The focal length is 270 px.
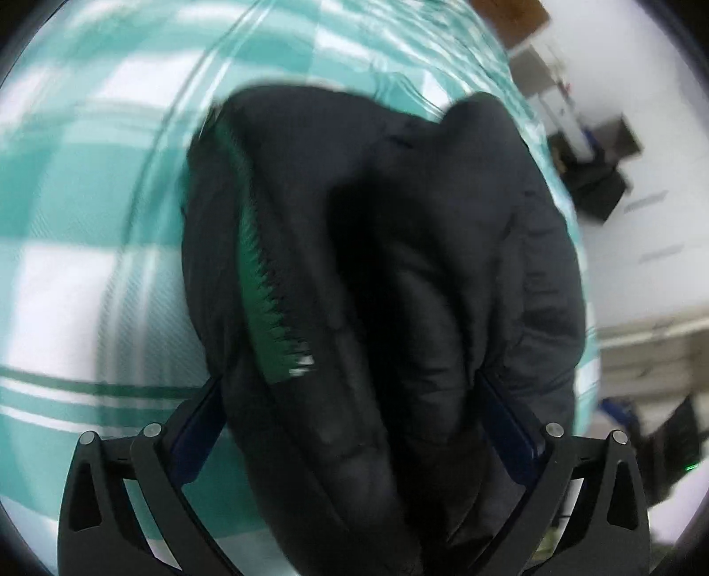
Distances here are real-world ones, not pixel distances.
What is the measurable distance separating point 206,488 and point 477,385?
138 mm

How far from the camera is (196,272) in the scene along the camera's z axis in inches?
3.78

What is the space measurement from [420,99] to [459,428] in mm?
378

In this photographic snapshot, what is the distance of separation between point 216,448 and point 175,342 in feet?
0.18

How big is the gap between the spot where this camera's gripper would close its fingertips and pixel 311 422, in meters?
0.07

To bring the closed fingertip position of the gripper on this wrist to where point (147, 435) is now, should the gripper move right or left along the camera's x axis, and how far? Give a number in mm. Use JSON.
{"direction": "left", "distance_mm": 58}

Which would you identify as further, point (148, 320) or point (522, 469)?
point (148, 320)

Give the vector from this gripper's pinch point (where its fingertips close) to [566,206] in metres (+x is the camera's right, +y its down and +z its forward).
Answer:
(0.683, -0.318, 0.519)

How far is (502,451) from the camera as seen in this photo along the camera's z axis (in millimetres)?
70

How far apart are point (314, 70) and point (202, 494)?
0.33m

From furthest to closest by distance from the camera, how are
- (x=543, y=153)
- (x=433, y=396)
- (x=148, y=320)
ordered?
(x=543, y=153) > (x=148, y=320) > (x=433, y=396)

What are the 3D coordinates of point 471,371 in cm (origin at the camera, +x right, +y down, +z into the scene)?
(4.3, 2.8, 9.0)

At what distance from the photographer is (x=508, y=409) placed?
72 mm

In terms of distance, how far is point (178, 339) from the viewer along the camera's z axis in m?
0.11

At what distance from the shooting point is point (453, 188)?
74 mm

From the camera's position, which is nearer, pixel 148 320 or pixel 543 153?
pixel 148 320

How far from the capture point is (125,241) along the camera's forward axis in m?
0.10

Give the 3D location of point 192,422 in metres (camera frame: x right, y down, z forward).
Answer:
(-0.049, 0.039, 0.068)

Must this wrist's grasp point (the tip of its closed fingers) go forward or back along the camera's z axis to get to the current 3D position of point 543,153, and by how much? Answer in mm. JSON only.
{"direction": "forward", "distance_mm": 590}

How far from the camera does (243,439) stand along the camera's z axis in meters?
0.07

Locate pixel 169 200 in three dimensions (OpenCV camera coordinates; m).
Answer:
(-0.100, -0.052, 0.119)

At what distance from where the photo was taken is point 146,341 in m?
0.10

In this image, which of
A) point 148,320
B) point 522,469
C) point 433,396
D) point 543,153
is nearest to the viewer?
point 522,469

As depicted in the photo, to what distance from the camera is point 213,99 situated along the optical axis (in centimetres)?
13.5

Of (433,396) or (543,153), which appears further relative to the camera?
(543,153)

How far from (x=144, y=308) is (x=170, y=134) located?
0.347 ft
